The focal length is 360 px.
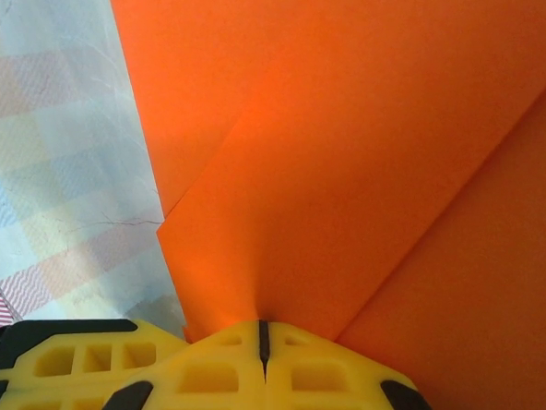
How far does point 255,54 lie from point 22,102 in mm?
134

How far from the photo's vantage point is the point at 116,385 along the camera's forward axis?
4.03 inches

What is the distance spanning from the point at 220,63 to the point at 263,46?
0.01 m

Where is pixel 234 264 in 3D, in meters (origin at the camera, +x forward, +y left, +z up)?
(0.089, 0.010, -0.015)

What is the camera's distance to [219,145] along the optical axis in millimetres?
76

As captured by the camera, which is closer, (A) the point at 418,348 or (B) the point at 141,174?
(A) the point at 418,348

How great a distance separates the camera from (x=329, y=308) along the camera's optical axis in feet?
0.24

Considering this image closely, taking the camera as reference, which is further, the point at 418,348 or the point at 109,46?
the point at 109,46

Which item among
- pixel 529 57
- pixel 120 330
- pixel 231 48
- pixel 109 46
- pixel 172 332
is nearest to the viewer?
pixel 529 57

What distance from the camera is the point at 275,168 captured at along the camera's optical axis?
2.71 inches

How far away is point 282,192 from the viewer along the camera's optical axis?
0.07 m

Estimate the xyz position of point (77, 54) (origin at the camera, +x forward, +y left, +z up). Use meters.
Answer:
(0.101, 0.056, 0.043)

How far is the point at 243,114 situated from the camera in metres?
0.07

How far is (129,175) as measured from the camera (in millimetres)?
110

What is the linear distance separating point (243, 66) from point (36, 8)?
85 mm

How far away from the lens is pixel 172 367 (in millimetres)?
67

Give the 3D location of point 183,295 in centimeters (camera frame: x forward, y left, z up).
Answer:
(11.8, 2.9, -3.0)

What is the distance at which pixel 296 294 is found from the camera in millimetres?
79

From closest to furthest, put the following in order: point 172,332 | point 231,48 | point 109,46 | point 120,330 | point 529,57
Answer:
point 529,57 < point 231,48 < point 109,46 < point 120,330 < point 172,332

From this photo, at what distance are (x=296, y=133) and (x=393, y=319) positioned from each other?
3.7cm

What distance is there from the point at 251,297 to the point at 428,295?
0.147 ft

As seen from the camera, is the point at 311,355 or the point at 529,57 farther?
the point at 311,355
